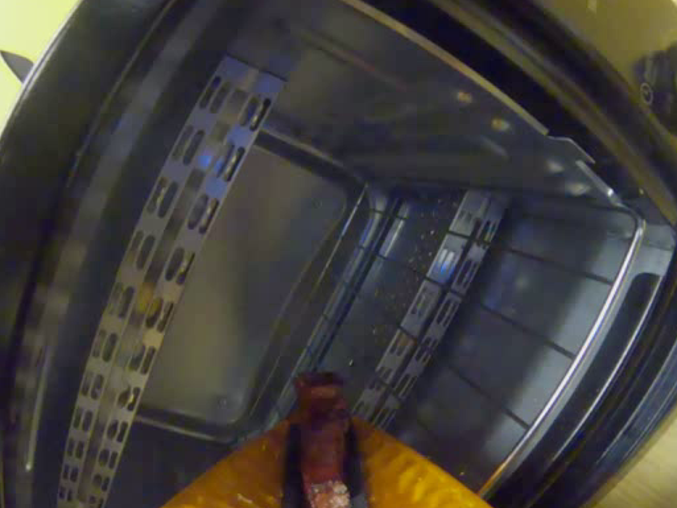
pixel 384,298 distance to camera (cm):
21.2
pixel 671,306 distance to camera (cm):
10.3
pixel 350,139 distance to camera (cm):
19.5
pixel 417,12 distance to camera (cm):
7.5
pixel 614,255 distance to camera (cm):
11.8
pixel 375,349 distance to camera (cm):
19.6
